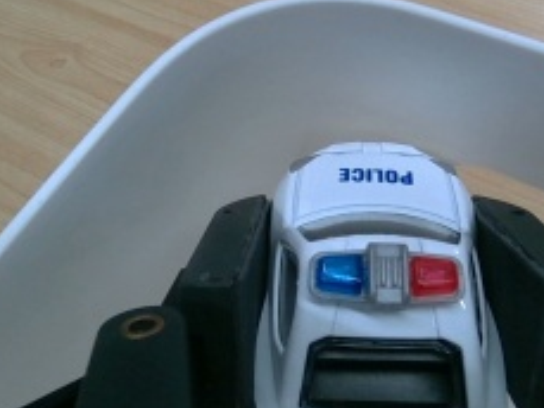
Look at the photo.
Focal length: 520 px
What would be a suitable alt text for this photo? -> A dark gripper holds a white toy police car over a white container on a wooden surface.
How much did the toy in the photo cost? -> The photo doesn't show a price, so I can't tell how much the toy cost.
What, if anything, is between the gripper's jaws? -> A white toy police car
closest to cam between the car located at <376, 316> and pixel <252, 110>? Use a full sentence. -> Between pixel <252, 110> and the car located at <376, 316>, the nearer to the camera turns out to be the car located at <376, 316>.
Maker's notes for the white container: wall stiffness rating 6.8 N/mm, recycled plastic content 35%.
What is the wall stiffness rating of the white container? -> The white container's wall stiffness rating is 6.8 N/mm.
